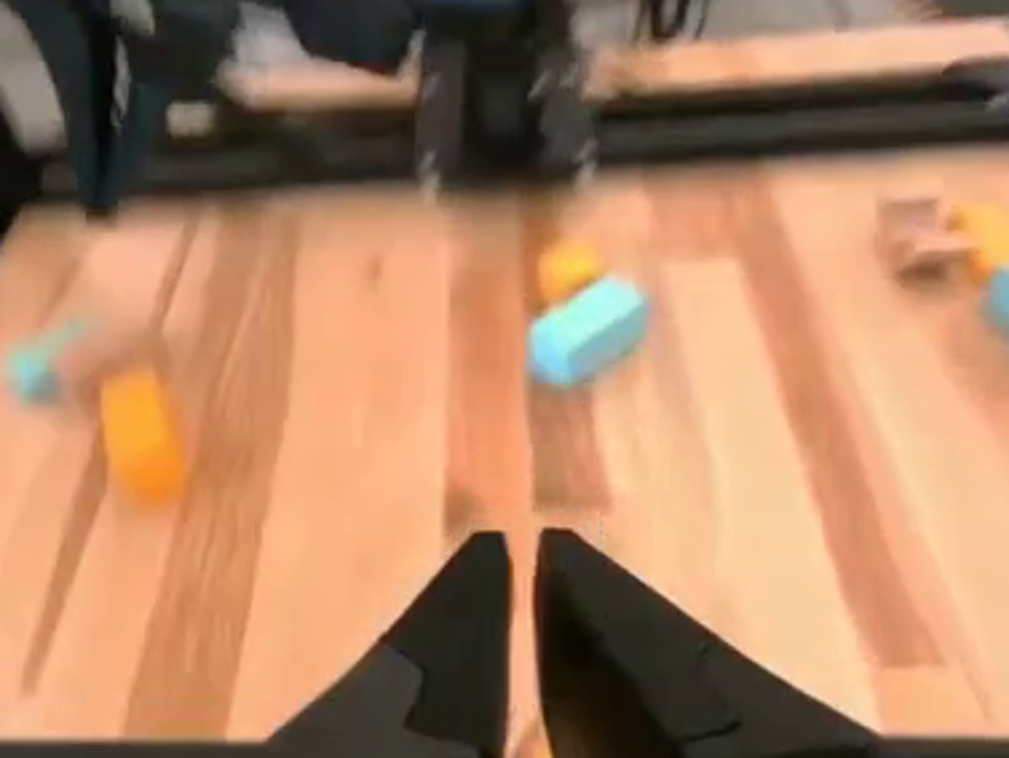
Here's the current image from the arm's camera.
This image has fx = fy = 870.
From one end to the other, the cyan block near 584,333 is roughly 2.9 inches.
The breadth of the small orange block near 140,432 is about 1.4 inches.
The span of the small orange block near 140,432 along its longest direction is 2.8 inches.
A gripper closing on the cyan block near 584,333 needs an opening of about 1.6 inches.
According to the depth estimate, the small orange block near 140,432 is 17.3 inches from the camera.
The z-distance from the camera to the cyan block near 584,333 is 18.1 inches.
